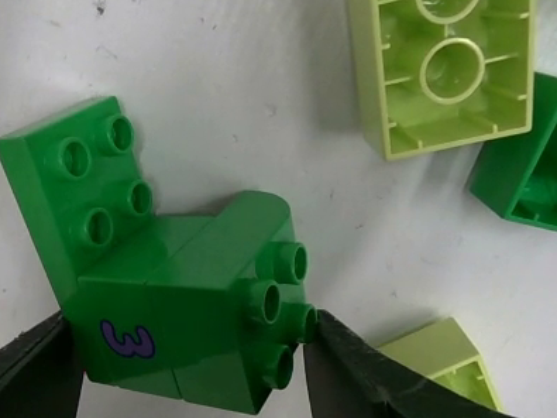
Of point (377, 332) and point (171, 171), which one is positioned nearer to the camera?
point (171, 171)

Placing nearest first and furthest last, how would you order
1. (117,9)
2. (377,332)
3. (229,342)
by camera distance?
(229,342) < (117,9) < (377,332)

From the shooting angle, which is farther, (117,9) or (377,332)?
(377,332)

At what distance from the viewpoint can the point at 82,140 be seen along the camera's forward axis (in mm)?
113

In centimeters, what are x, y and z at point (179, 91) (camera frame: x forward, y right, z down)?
(13.5, -2.4, -2.8)

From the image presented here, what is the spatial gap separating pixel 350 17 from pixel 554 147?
5.5cm

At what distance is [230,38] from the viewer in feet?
0.432

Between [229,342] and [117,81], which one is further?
[117,81]

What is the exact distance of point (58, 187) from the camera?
0.109 m

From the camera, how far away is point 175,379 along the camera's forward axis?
0.115 m

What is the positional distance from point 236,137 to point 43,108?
0.048 meters

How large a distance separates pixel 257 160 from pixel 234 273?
45 millimetres

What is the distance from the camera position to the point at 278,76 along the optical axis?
136 millimetres

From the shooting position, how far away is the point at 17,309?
15.1 cm

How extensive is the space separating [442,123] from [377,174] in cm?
2.7

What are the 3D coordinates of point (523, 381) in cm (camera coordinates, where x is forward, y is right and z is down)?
(18.0, 7.8, 5.5)

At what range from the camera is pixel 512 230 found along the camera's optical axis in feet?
0.522

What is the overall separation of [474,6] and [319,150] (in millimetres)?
47

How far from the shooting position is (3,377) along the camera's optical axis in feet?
0.294

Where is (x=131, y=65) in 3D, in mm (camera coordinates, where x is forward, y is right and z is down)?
(131, -35, -34)

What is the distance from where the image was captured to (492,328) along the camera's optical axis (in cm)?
17.1

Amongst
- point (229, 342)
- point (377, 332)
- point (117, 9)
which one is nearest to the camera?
point (229, 342)
